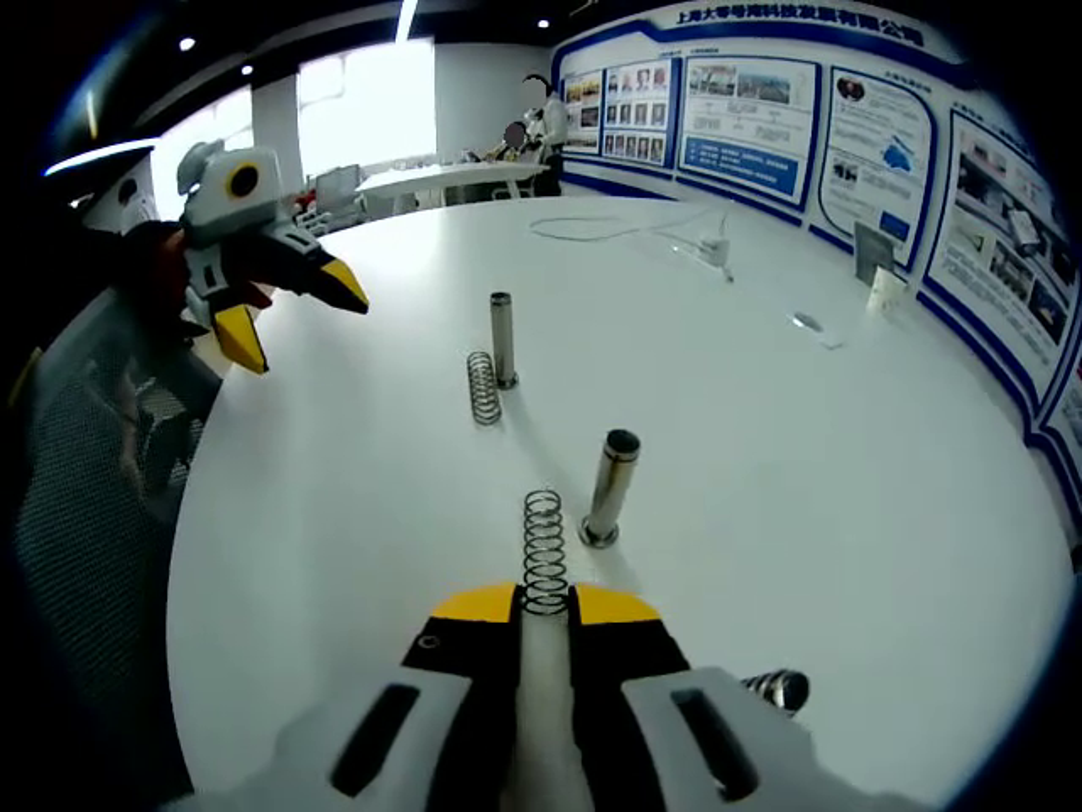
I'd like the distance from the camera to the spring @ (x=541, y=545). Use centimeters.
14.2 cm

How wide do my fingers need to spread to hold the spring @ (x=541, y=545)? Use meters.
0.017 m

